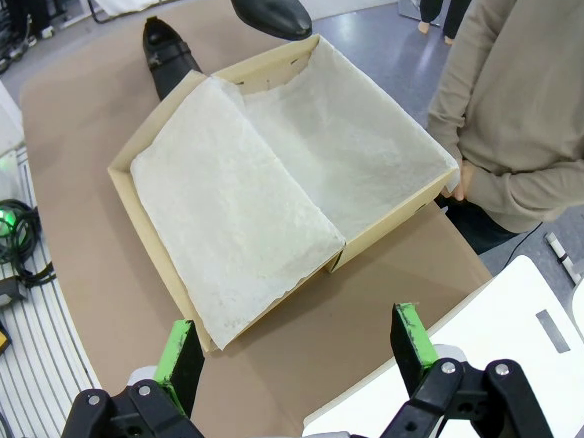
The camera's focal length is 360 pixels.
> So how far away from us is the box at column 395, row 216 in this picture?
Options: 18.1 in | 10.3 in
18.1 in
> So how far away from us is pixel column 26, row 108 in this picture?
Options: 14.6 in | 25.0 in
25.0 in
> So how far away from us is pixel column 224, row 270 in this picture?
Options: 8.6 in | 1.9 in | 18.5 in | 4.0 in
18.5 in
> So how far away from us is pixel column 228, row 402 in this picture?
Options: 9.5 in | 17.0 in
17.0 in
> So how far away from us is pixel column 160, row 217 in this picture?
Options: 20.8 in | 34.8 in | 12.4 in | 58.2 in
20.8 in
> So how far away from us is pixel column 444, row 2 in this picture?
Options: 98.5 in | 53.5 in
98.5 in
